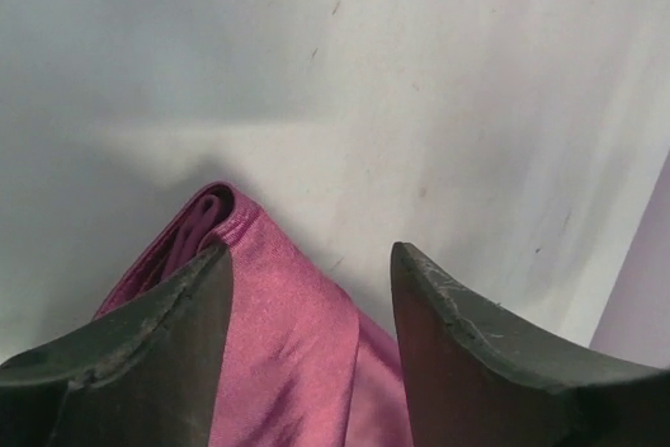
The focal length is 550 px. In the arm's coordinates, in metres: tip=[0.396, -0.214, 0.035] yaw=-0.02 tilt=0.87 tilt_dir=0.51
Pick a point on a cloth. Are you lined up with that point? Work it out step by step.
Cloth: pixel (311, 420)
Going straight down, the gripper lands at: (260, 230)
Offset right in the image: about 0.014 m
Offset up in the image: about -0.088 m
Image right, in the arm's axes = (cos(yaw), sin(yaw)) = (cos(-0.02), sin(-0.02)) = (1.000, -0.020)
Image up, in the arm's axes = (-sin(yaw), cos(yaw)) = (0.020, 1.000)
Move = offset right * image right + offset up * image up = 0.014 * (1.000, -0.020) + (-0.088) * (0.020, 1.000) = (0.012, -0.088) m
Target = tip + move = (0.396, -0.214) + (0.012, -0.088) = (0.408, -0.302) m
Length of the move = sqrt(0.012^2 + (-0.088)^2) = 0.089 m
Lined up (within 0.02 m)? 0.089 >= 0.02, so no
